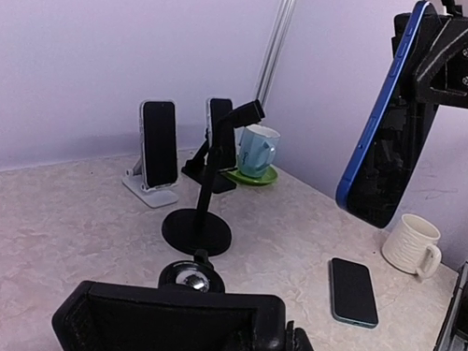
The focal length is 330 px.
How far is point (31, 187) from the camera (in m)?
0.479
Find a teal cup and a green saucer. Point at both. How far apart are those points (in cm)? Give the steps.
Teal cup: pixel (259, 140), depth: about 73.1 cm
Green saucer: pixel (270, 177), depth: about 78.9 cm
Difference across the image: about 8.5 cm
Depth difference = 78.9 - 73.1 = 5.8 cm
Straight-line distance = sqrt(difference across the image^2 + depth difference^2) = sqrt(8.5^2 + 5.8^2) = 10.3 cm
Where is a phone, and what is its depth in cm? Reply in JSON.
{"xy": [352, 297], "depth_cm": 46.6}
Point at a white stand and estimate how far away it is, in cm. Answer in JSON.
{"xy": [158, 197], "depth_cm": 57.9}
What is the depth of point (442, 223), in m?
0.725
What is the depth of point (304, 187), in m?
0.835
